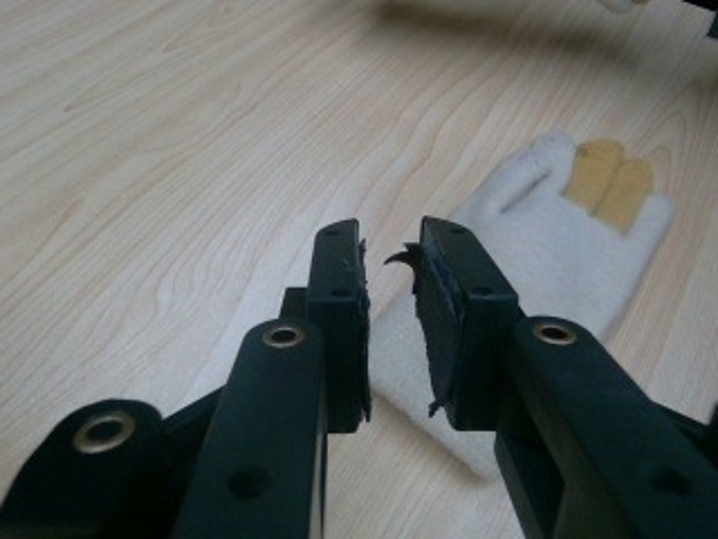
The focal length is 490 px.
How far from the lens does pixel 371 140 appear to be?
282 millimetres

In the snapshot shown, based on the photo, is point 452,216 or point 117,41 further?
point 117,41

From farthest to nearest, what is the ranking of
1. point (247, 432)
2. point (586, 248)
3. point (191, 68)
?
point (191, 68), point (586, 248), point (247, 432)

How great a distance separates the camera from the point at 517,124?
29.6 cm

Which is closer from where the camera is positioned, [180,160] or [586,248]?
[586,248]

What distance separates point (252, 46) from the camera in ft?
1.07

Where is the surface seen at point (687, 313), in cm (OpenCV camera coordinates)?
(15.5, 2.1, 22.9)

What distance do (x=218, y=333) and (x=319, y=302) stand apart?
0.14m

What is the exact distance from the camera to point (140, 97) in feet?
0.96

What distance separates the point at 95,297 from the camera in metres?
0.22

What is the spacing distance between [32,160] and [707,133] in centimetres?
39.6

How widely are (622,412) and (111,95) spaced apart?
1.052 feet

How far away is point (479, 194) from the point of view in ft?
0.78

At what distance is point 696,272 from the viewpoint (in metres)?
0.24

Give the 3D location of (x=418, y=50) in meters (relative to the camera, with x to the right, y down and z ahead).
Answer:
(0.040, -0.150, 0.332)

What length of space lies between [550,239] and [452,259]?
0.475ft

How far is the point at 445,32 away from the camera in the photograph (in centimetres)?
34.6
